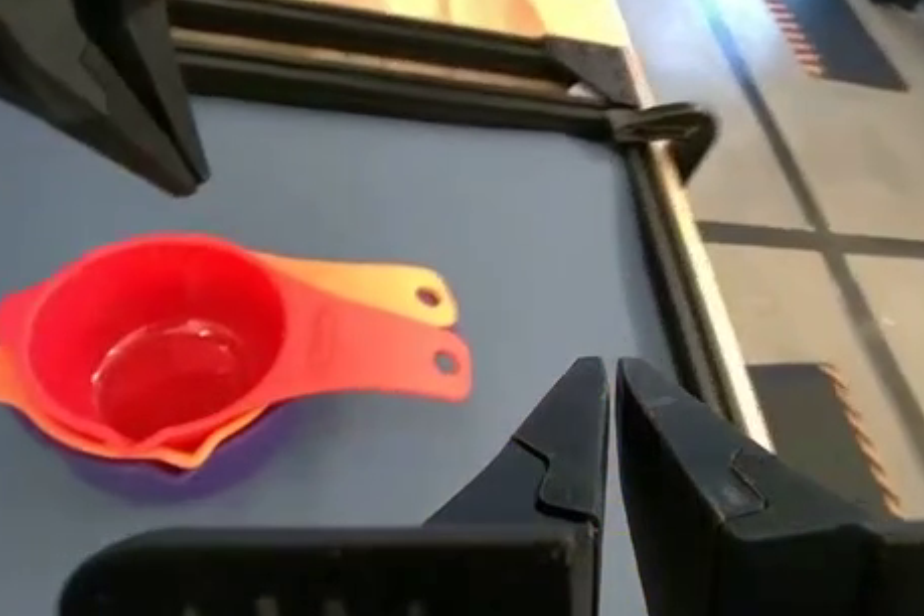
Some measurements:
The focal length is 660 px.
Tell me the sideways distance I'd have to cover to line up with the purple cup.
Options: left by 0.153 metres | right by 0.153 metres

left by 0.153 metres

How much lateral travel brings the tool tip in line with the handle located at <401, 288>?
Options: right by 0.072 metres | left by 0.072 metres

left by 0.072 metres

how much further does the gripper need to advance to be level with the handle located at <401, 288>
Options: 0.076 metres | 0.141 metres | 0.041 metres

0.141 metres

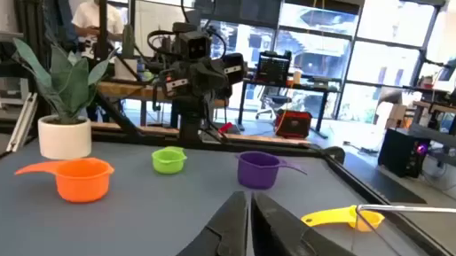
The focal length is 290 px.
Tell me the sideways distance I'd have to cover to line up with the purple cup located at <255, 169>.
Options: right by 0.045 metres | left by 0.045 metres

right by 0.045 metres

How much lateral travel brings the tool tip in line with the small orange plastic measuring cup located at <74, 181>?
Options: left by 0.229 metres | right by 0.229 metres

left by 0.229 metres

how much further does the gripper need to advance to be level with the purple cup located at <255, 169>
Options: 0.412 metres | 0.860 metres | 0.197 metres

0.412 metres

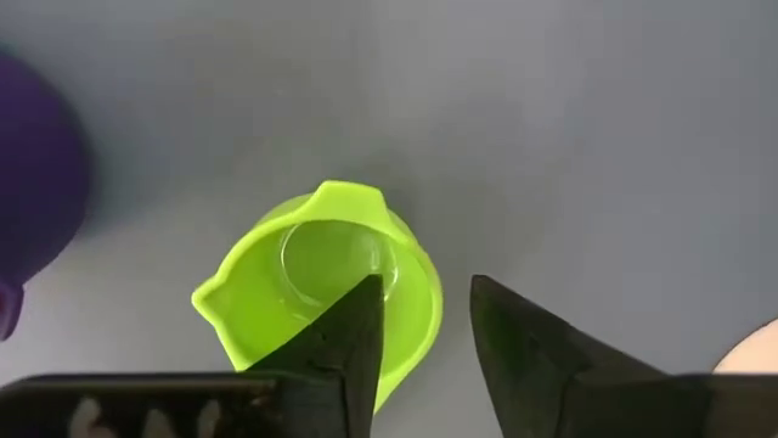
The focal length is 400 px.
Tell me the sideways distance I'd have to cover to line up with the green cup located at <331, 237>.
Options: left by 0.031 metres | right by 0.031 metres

left by 0.031 metres

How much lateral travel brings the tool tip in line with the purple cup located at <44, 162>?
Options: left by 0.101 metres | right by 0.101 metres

left by 0.101 metres

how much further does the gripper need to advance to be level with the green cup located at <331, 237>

0.030 metres

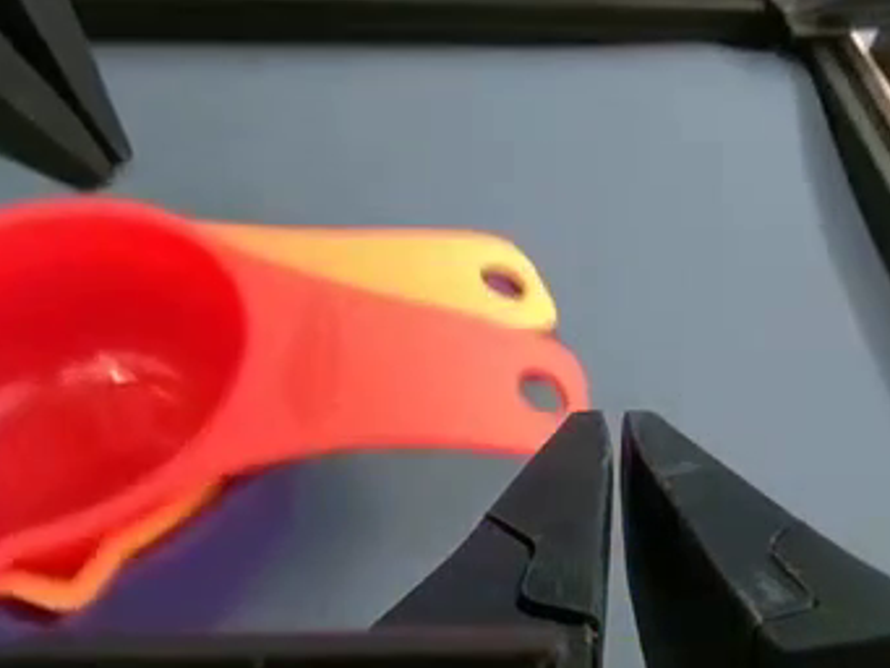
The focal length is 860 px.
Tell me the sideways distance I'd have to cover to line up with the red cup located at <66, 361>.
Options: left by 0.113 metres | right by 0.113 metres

left by 0.113 metres

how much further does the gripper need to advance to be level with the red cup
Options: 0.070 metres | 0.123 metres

0.070 metres

